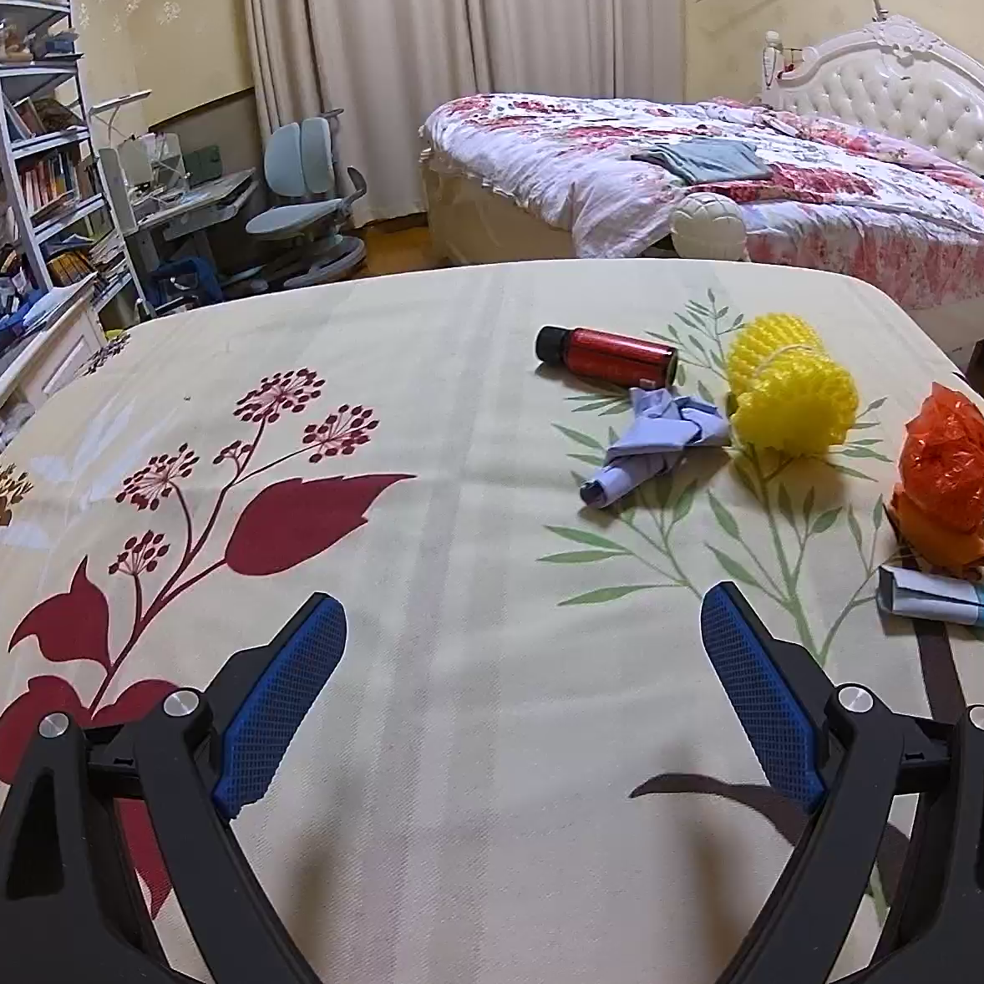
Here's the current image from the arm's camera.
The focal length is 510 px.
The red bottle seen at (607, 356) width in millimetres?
25 mm
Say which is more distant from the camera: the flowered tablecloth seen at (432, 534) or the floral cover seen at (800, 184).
The floral cover
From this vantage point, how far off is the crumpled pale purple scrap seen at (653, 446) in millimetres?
185 mm
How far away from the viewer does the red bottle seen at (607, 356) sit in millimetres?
238 mm
